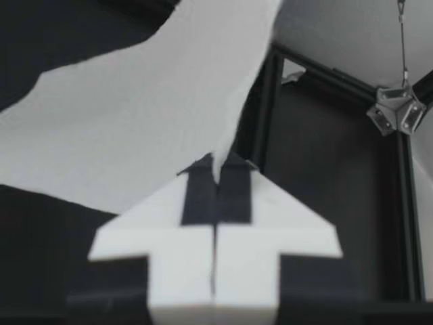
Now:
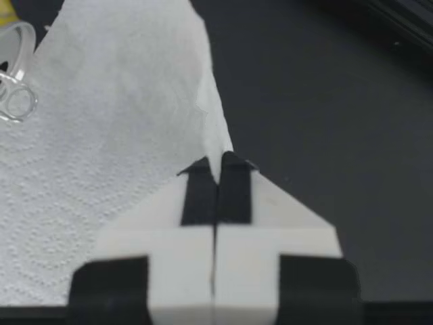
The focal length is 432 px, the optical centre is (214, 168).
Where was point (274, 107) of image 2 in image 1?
[70, 30]
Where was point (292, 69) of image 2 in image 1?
[79, 12]
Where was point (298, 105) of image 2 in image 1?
[85, 29]
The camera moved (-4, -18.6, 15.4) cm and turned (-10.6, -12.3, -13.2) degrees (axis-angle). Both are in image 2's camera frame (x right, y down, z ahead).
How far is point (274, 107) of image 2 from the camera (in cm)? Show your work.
In image 1: (70, 30)
Lens distortion: small
With the camera's turn undone = (70, 30) rotated by (10.6, 12.3, 13.2) degrees = (205, -77)
Disparity in y = -77 - 107 = -184 px
Pixels from centre = -77 - 168 = -245 px
Depth = (focal length * move down - pixels from centre * move ahead) / disparity = (432 * (-18.6) - (-245) * 15.4) / (-184) = (-8035.2 - (-3773)) / (-184) = -4262.2 / (-184) = 23.2 cm
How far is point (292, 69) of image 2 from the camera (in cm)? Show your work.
In image 1: (79, 12)
Lens distortion: small
With the camera's turn undone = (79, 12) rotated by (10.6, 12.3, 13.2) degrees = (218, -96)
Disparity in y = -96 - 69 = -165 px
Pixels from centre = -96 - 168 = -264 px
Depth = (focal length * move down - pixels from centre * move ahead) / disparity = (432 * (-18.6) - (-264) * 15.4) / (-165) = (-8035.2 - (-4065.6)) / (-165) = -3969.6 / (-165) = 24.1 cm
